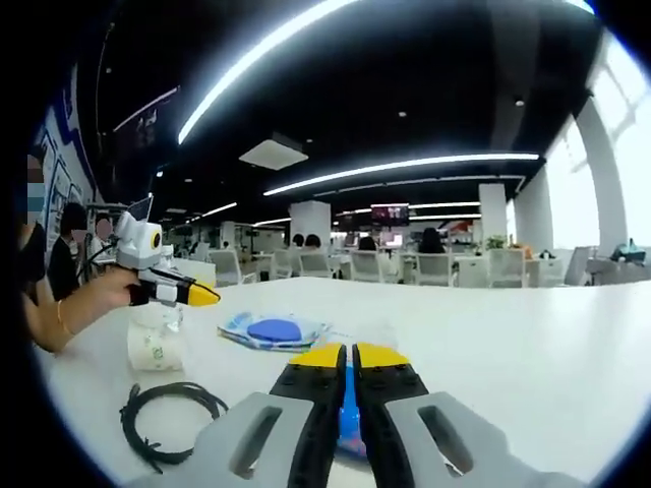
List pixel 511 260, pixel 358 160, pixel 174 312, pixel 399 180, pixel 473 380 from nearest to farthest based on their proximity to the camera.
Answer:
pixel 473 380 → pixel 174 312 → pixel 511 260 → pixel 358 160 → pixel 399 180

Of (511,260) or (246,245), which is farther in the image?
(246,245)

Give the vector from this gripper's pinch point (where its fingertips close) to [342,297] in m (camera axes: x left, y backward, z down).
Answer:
(0.023, -0.605, 0.113)

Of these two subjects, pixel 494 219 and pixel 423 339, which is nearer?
pixel 423 339

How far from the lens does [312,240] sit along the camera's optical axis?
348.2cm

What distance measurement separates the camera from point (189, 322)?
38.4cm

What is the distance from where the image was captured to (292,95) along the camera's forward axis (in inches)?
85.10

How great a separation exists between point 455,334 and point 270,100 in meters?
3.036

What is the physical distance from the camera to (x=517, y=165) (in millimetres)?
3415

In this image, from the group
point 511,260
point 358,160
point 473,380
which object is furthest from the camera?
point 358,160

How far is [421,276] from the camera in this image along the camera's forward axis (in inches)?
105.51

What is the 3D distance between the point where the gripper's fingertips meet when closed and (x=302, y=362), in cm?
5.3

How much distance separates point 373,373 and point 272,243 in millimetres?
5341

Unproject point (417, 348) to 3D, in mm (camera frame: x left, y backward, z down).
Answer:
(-124, -330, 172)

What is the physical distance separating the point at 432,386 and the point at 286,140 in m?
3.804

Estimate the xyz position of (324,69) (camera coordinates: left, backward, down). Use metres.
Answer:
(0.225, -1.751, -1.944)

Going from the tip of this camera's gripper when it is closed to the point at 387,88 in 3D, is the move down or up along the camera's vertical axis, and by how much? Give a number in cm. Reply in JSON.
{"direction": "up", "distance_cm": 197.8}

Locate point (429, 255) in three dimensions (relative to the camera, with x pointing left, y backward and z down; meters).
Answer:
(-1.047, -2.561, 0.092)

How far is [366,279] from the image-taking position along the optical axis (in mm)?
2701

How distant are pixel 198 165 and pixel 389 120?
12.880 feet

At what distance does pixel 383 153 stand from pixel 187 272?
3.748 meters

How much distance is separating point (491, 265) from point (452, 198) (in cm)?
290.3

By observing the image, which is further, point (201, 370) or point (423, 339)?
point (423, 339)

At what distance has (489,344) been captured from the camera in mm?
299

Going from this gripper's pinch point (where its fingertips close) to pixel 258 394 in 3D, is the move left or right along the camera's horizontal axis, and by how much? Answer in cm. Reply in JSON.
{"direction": "left", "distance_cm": 4.1}

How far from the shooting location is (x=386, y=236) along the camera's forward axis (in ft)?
11.707

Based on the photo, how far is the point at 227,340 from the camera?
336 mm
